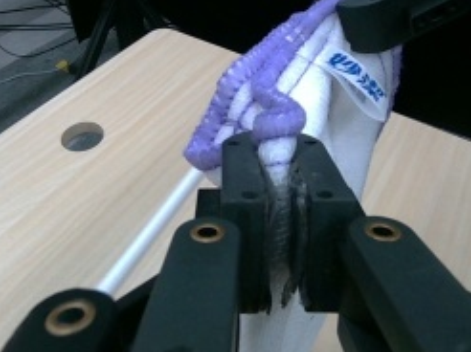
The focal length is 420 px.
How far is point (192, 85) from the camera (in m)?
0.554
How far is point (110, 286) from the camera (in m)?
0.359
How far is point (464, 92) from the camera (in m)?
1.091
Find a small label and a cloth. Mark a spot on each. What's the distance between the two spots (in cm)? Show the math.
Small label: at (360, 77), depth ≈ 12.8 cm
Cloth: at (301, 87), depth ≈ 11.2 cm
Offset across the image ≈ 2.2 cm
Depth offset = 12.8 − 11.2 = 1.6 cm
Straight-line distance = √(offset across the image² + depth offset²) = √(2.2² + 1.6²) = 2.7 cm
